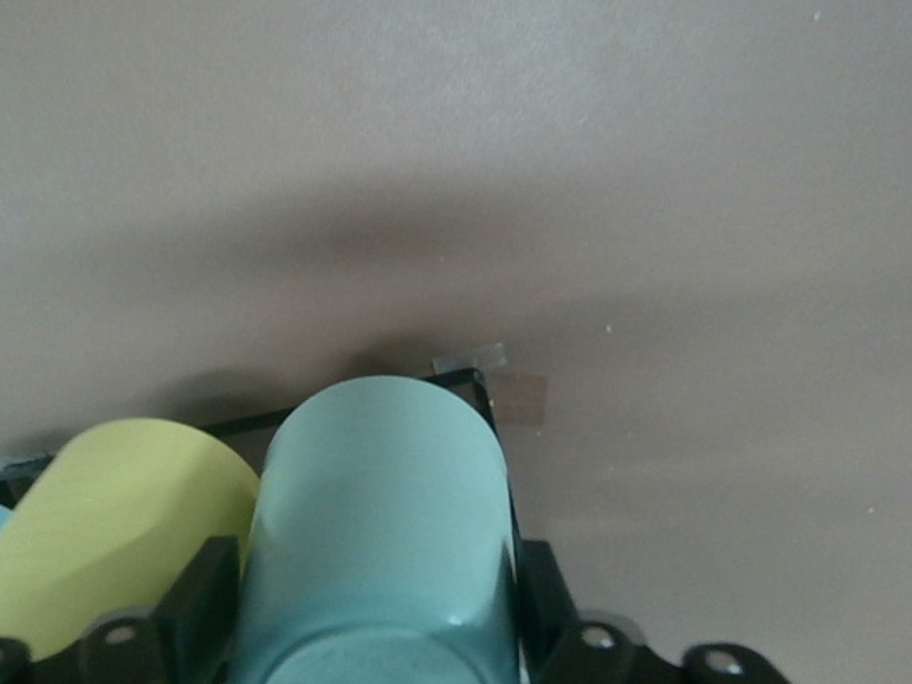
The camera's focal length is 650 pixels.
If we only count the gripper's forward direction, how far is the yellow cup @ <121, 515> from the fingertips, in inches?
0.2

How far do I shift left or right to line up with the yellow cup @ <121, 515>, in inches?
left by 2.7

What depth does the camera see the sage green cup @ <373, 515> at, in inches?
5.7

